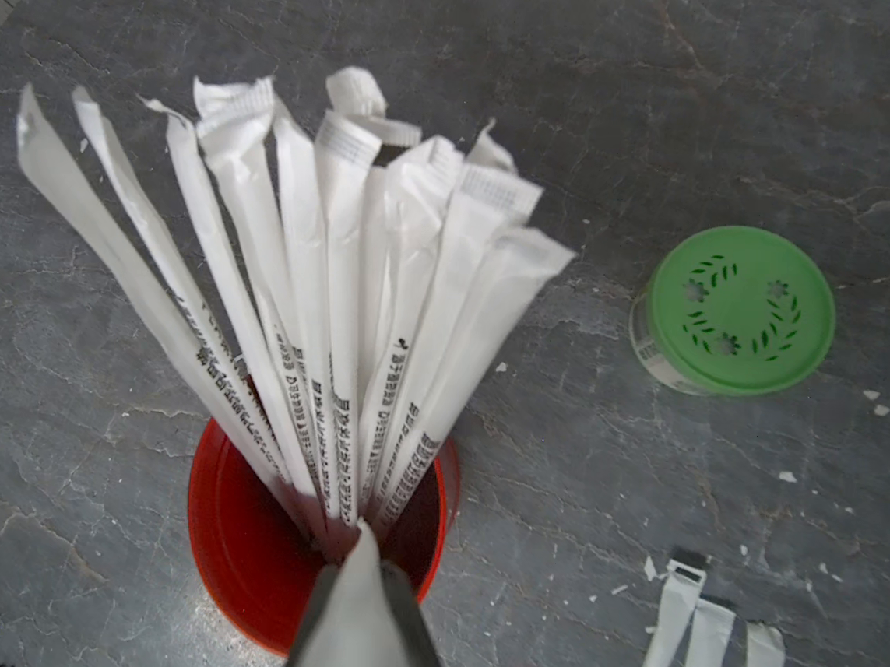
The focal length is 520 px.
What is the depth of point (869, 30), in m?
0.28
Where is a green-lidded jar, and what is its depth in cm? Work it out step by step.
Position in the image: (731, 314)
Edges: (732, 226), (732, 394)
Size in pixels = 394 − 226 = 168 px
Actual size ≈ 6.7 cm
Depth = focal length × actual size / size in pixels = 520 × 6.7 / 168 = 20.7 cm
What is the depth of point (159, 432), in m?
0.32
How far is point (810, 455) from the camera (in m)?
0.24
